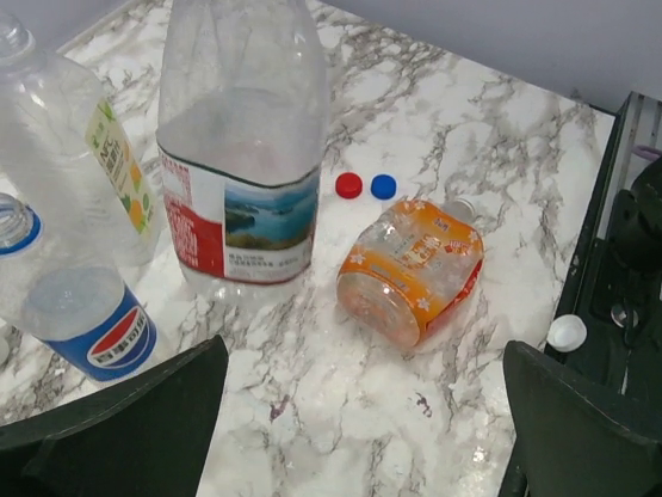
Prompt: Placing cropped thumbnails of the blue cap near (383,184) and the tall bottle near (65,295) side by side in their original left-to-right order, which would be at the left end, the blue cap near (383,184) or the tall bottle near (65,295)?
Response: the tall bottle

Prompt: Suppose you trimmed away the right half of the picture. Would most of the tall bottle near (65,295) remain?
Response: yes

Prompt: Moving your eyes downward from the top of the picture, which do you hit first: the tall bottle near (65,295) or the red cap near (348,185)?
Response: the red cap

